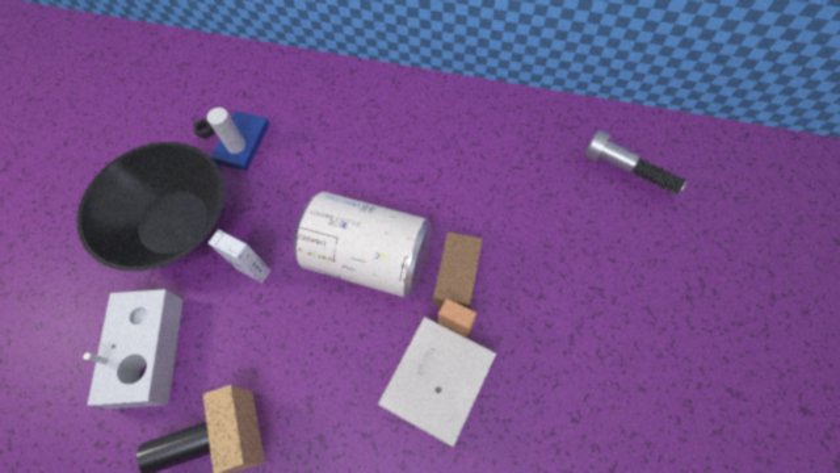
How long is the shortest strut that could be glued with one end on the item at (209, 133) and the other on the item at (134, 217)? 0.052 metres.
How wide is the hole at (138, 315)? 0.016 metres.
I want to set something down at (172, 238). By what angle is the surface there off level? 0 degrees.
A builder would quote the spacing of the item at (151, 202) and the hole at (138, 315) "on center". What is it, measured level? 0.106 metres.
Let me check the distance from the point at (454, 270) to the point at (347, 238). 0.104 metres.
